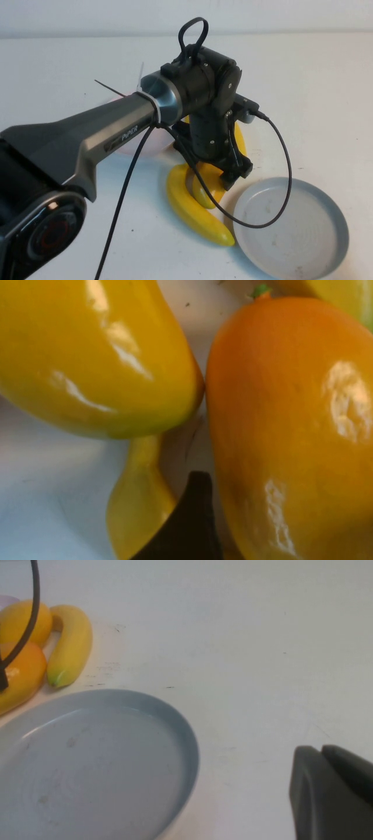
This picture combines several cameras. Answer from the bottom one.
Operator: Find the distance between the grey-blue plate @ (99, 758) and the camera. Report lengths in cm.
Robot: About 28.7 cm.
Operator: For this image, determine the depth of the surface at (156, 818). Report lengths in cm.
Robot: Somewhere near 24.0 cm.
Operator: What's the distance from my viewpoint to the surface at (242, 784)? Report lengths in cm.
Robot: About 25.8 cm from the camera.
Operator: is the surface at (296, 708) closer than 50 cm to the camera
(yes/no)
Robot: yes
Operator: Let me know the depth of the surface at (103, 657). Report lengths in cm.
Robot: Its depth is about 40.0 cm.
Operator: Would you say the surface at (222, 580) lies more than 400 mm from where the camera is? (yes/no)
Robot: yes
